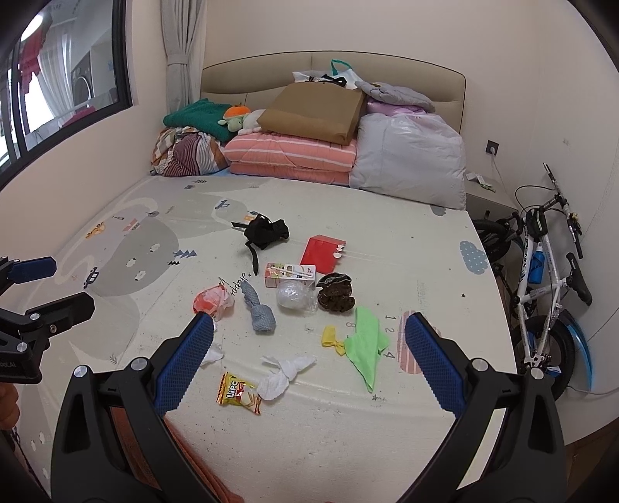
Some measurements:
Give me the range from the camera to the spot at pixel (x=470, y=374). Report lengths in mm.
about 65 mm
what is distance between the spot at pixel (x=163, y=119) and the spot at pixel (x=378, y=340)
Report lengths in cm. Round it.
about 156 cm
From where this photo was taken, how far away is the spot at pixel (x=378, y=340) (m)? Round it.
about 0.46 m
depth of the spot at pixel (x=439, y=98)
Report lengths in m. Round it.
about 0.95 m
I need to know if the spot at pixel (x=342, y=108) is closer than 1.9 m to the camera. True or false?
true
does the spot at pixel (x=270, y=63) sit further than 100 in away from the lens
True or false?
false
